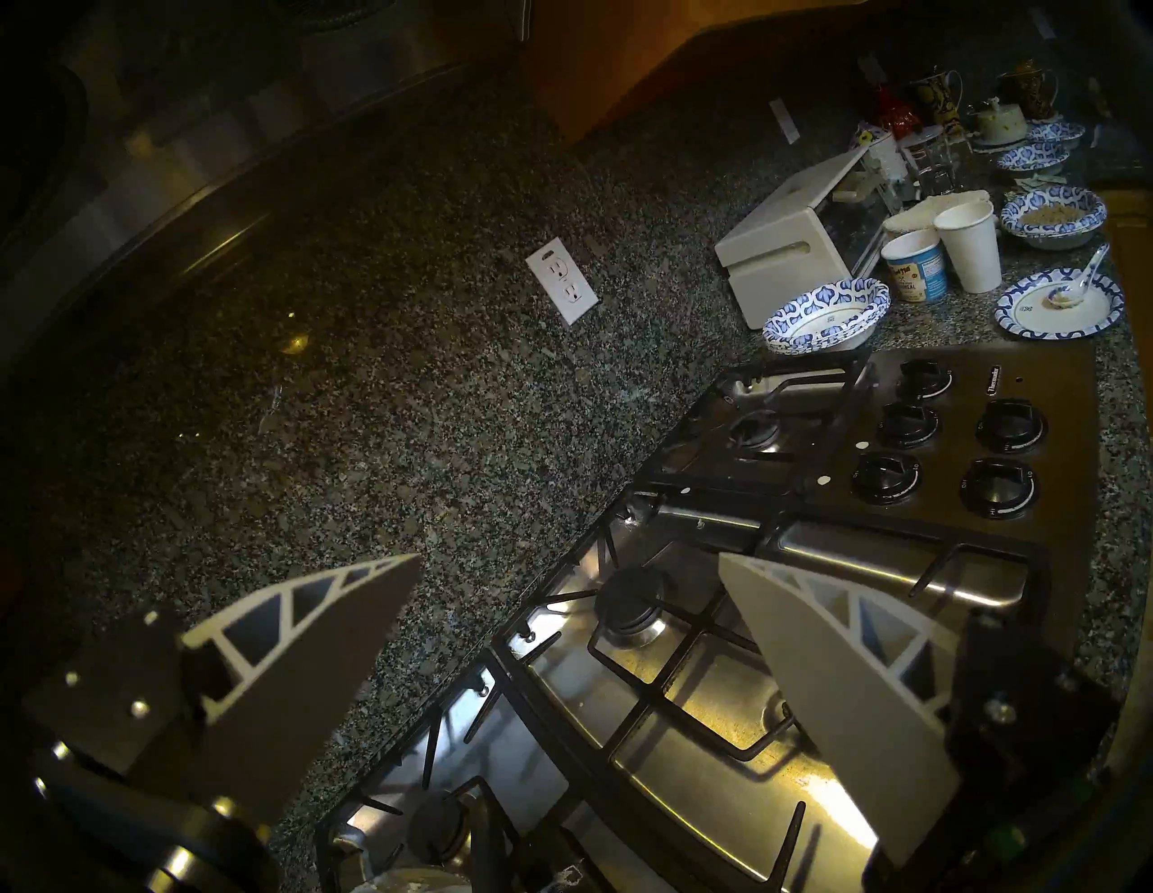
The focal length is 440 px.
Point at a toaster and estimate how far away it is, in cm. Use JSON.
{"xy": [814, 234], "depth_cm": 63.1}
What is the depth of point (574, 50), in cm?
51.1
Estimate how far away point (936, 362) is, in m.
0.424
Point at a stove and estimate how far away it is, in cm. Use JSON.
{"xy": [626, 733], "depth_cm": 33.7}
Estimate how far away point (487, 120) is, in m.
0.560
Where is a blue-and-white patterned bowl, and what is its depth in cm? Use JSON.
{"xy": [802, 321], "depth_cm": 67.0}
